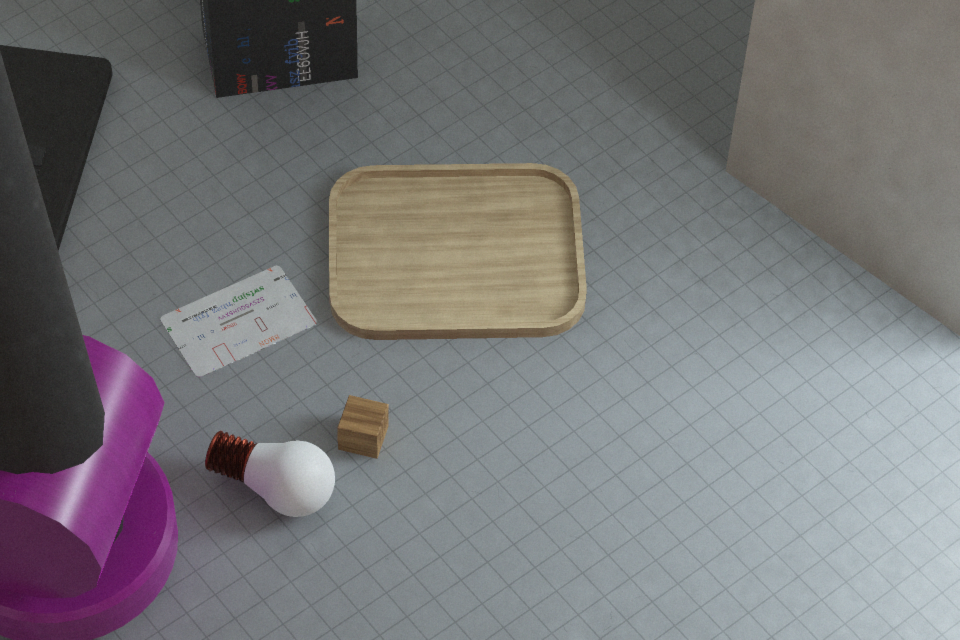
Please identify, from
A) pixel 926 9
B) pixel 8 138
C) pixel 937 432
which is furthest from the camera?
pixel 937 432

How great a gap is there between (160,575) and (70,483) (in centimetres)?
12.1

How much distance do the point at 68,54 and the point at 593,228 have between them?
38.0 cm

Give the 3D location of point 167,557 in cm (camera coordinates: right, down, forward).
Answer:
(-18.2, 13.8, 142.1)

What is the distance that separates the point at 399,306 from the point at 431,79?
19.7cm

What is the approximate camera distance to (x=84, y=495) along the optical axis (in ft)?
4.348

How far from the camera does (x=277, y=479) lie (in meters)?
1.436

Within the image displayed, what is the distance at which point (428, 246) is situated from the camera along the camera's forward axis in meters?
1.586

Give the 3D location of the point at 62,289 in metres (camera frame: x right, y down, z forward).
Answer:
(-0.213, -0.016, 1.244)

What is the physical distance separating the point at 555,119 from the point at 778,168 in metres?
0.163

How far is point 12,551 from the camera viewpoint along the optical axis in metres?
1.347

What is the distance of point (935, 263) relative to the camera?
60.30 inches

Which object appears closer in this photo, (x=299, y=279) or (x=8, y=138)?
(x=8, y=138)

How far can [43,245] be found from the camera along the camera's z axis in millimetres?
1202

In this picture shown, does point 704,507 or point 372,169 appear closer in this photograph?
point 704,507

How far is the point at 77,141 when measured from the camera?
5.309 ft

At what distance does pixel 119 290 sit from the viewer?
61.50 inches
